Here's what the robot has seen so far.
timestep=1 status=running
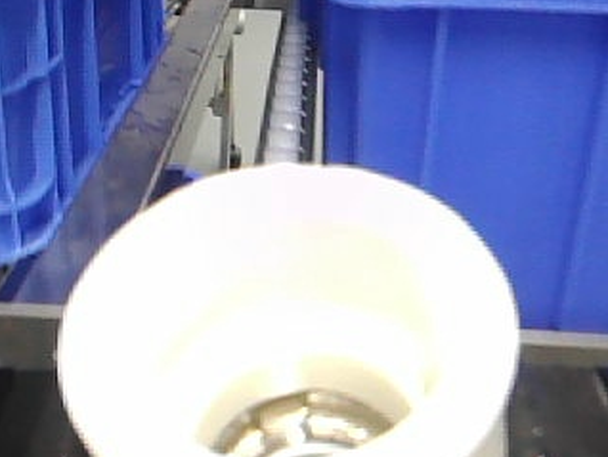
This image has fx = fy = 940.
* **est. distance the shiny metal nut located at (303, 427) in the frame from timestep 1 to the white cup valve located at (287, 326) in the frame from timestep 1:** 12 millimeters
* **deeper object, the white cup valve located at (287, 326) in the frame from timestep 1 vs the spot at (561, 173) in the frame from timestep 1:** the spot at (561, 173) in the frame from timestep 1
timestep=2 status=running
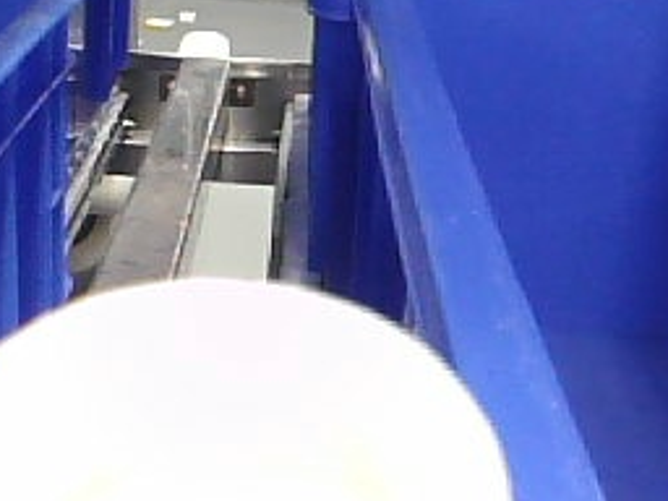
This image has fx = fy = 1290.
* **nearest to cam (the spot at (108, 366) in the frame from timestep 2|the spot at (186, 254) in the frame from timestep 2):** the spot at (108, 366) in the frame from timestep 2
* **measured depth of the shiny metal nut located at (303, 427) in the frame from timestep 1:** 102 millimeters
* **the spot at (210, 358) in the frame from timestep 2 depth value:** 104 millimeters
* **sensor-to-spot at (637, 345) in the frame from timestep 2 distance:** 605 millimeters
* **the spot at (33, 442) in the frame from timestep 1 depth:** 98 millimeters
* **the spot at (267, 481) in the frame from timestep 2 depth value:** 104 millimeters
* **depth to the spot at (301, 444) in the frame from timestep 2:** 103 millimeters
